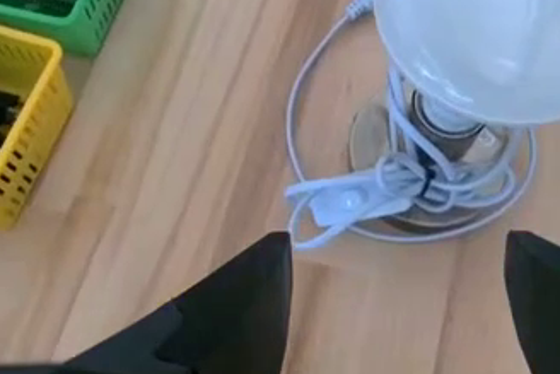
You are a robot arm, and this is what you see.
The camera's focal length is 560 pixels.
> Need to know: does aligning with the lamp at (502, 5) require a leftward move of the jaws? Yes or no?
No.
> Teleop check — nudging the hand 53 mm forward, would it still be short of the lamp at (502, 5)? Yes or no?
Yes.
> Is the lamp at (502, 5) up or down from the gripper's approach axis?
Up.
